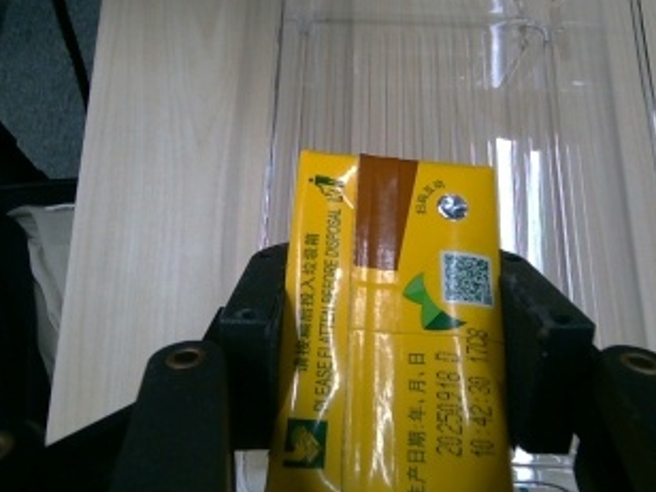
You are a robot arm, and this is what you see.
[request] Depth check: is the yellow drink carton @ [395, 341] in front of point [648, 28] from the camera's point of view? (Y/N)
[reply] Y.
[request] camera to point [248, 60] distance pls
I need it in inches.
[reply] It's about 11.0 in away.
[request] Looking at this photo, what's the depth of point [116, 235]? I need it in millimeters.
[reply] Depth: 252 mm.
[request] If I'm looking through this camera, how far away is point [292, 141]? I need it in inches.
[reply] Close to 10.4 in.
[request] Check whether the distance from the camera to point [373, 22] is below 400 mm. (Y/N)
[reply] Y.
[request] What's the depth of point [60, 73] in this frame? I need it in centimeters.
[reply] It's about 101.8 cm away.
